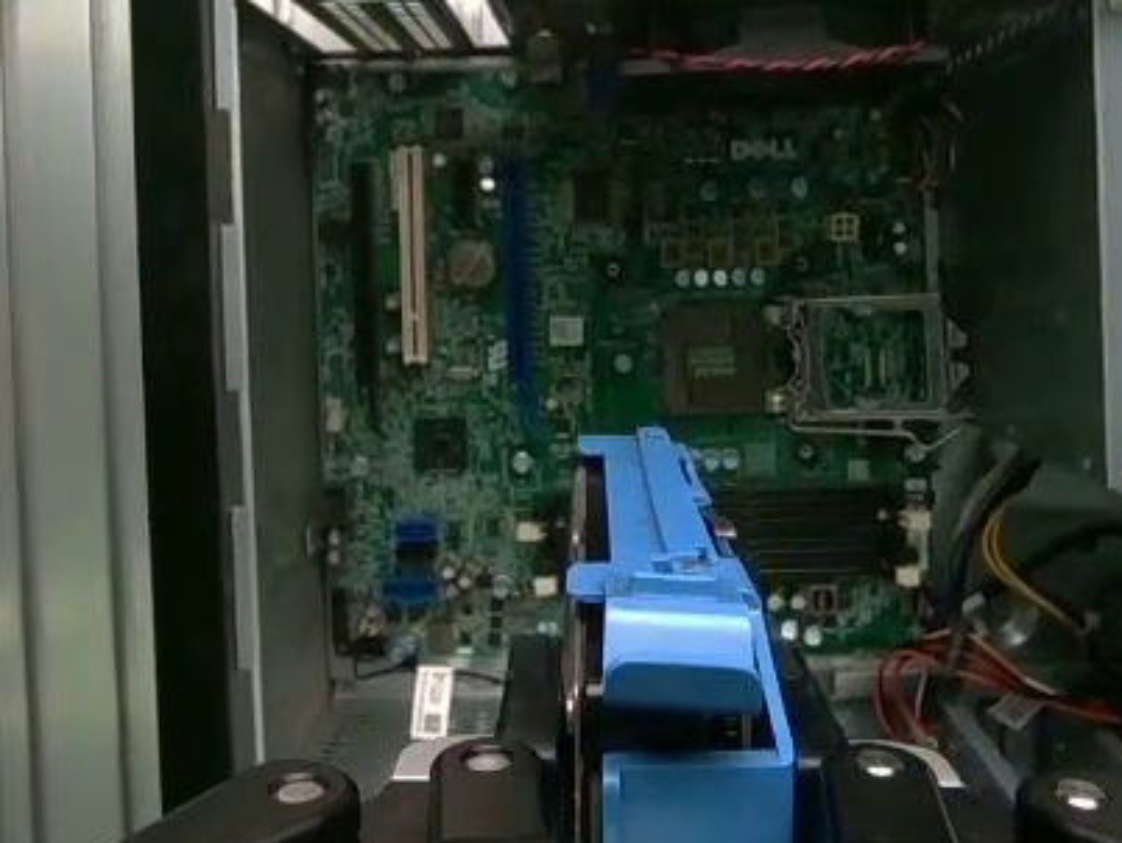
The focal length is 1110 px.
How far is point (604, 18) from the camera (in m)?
0.315
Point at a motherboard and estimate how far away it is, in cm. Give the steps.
Pixel: (559, 260)
Endpoints: (322, 362), (948, 354)
Apparent span = sqrt((948 - 322)^2 + (362 - 354)^2) = 626 px
Actual span: about 24.4 cm
Distance from the camera = focal length * actual span / apparent span = 1110 * 24.4 / 626 = 43.3 cm
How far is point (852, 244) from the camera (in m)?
0.437
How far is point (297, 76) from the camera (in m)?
0.437
